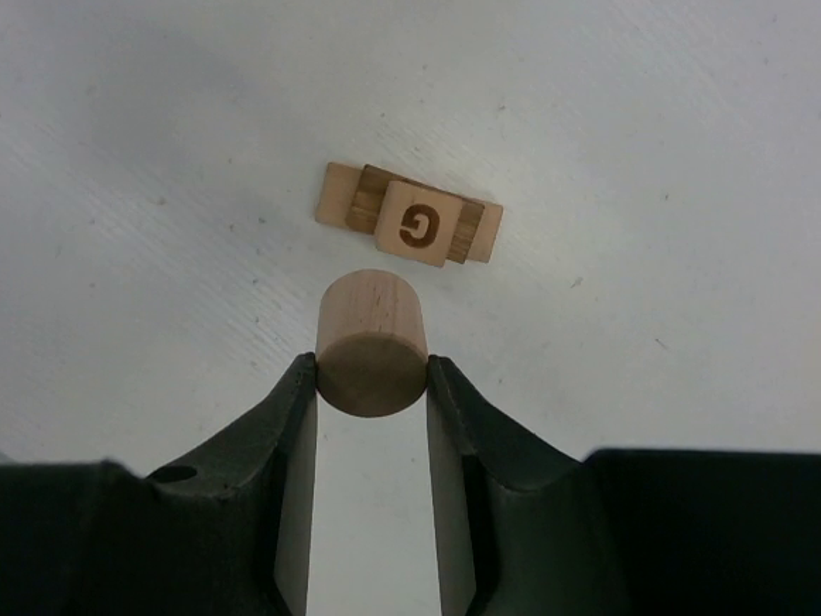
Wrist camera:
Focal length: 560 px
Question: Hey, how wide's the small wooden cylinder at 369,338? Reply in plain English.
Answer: The small wooden cylinder at 369,338 has a width of 0.027 metres.

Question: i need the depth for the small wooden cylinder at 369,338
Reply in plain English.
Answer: Relative to the camera, the small wooden cylinder at 369,338 sits at a depth of 0.132 metres.

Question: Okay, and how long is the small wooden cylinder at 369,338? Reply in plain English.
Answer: In real life, the small wooden cylinder at 369,338 is about 0.041 metres long.

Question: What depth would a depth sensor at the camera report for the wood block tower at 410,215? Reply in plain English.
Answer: The scene depth at the wood block tower at 410,215 is 0.230 metres.

